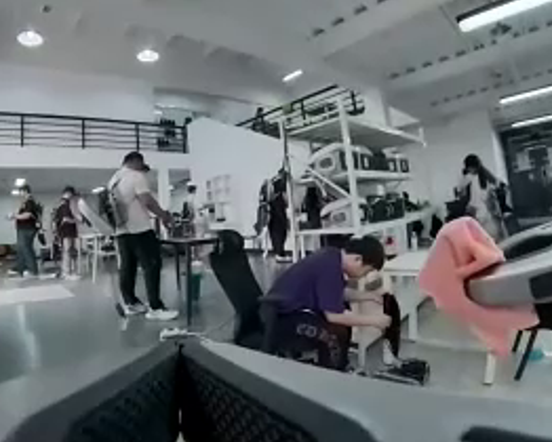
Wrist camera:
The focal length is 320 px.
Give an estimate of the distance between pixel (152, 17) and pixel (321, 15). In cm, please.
Looks like 175.0 cm.

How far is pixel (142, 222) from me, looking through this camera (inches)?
About 109.0 in from the camera.

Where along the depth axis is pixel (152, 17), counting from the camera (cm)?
Its depth is about 174.0 cm.

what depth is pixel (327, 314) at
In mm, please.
Somewhere near 1888 mm.

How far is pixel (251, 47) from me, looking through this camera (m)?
It's 2.511 m away.

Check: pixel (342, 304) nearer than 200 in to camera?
Yes.

